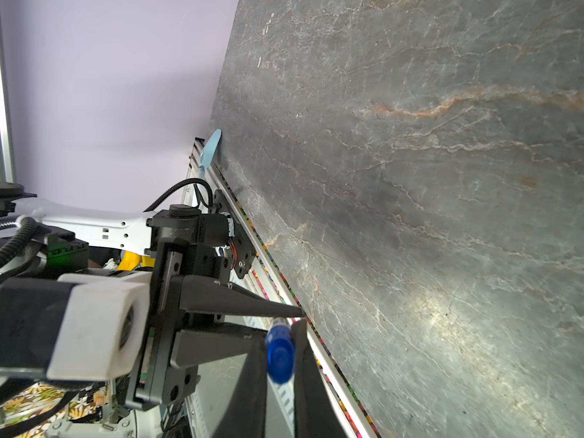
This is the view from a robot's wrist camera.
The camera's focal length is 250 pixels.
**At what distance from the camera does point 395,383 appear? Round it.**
~10in

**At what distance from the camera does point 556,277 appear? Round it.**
~7in

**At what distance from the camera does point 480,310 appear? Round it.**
~8in

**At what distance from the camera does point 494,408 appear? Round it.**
~7in

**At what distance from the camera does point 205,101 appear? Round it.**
~24in

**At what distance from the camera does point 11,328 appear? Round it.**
~3in

